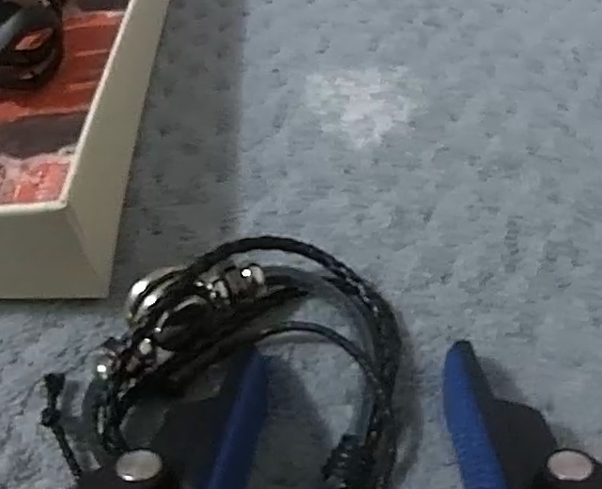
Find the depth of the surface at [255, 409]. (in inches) 4.2
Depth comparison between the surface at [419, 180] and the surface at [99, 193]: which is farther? surface at [419, 180]
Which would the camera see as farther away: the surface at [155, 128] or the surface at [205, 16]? surface at [205, 16]
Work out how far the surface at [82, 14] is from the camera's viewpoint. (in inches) 8.0
